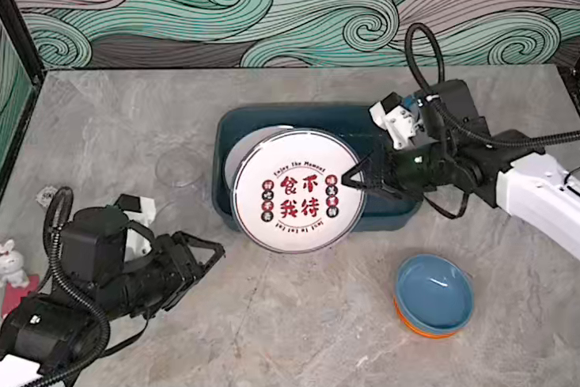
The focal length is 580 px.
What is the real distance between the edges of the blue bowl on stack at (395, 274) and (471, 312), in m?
0.120
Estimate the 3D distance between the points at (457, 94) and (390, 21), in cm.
56.2
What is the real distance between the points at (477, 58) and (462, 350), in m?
0.654
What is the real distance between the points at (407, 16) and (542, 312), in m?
0.615
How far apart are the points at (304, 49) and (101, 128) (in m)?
0.454
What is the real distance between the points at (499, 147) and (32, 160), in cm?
85.8
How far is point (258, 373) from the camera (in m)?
0.844
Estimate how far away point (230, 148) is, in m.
1.063
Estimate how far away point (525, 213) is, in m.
0.590
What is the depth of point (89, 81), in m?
1.240
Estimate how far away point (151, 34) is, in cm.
125.7
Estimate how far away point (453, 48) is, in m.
1.254
